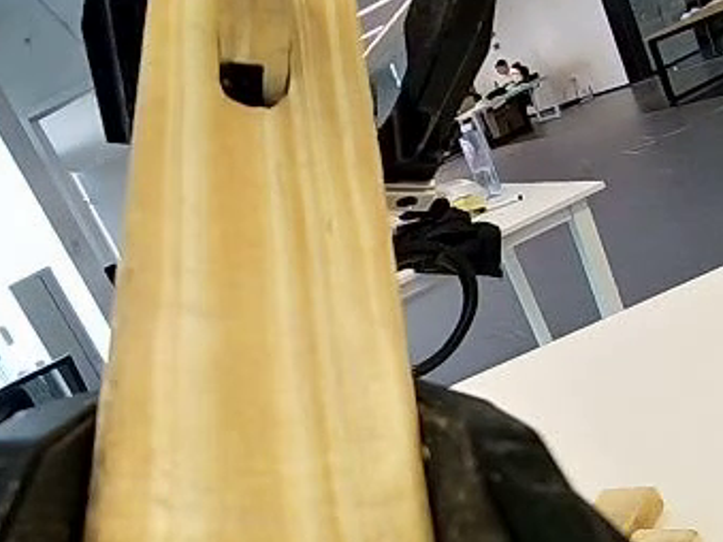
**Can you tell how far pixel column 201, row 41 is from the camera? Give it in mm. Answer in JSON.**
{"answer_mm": 94}

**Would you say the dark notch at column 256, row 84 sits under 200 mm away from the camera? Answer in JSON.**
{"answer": true}

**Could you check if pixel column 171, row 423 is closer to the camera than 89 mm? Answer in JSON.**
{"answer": true}

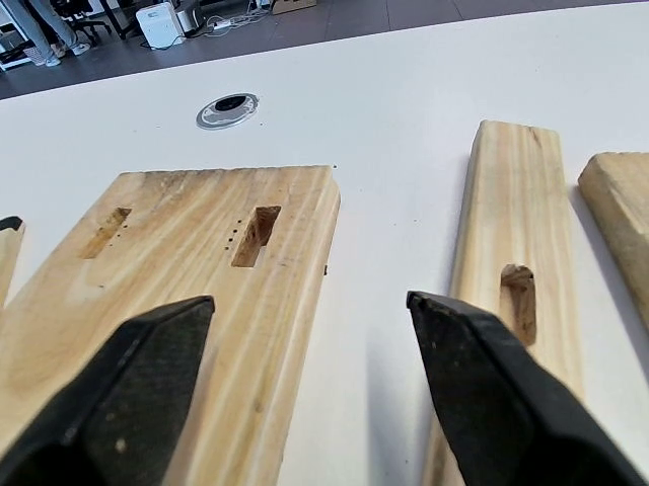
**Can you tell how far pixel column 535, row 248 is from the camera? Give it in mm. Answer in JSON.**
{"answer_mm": 123}

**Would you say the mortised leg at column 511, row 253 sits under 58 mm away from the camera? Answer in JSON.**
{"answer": false}

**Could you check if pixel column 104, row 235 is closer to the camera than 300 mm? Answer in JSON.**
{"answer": true}

